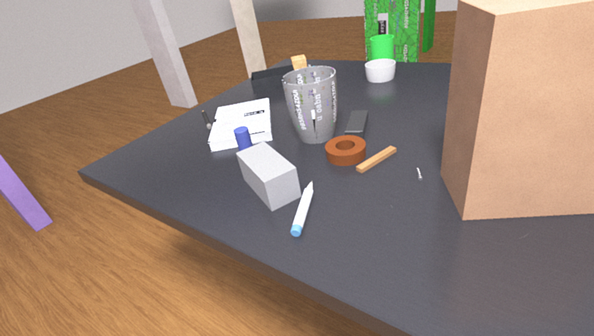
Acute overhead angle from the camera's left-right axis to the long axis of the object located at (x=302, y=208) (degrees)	77 degrees
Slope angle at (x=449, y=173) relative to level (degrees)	90 degrees
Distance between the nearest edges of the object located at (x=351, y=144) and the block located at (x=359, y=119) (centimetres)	1.3 cm
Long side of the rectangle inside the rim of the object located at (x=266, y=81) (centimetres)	11.5 cm
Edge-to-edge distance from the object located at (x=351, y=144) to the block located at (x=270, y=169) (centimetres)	8.1 cm
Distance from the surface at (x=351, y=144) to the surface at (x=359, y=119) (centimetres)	7.8 cm
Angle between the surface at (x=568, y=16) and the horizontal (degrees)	90 degrees
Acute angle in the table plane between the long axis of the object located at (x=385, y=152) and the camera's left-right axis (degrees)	36 degrees
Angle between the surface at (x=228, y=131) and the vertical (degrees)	90 degrees
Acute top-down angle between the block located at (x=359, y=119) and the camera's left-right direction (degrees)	74 degrees
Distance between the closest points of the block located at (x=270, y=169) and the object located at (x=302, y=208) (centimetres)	0.4 cm
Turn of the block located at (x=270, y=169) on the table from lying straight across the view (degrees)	59 degrees
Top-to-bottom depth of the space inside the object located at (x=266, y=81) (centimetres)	3.5 cm
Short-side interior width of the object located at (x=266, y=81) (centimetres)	7.4 cm
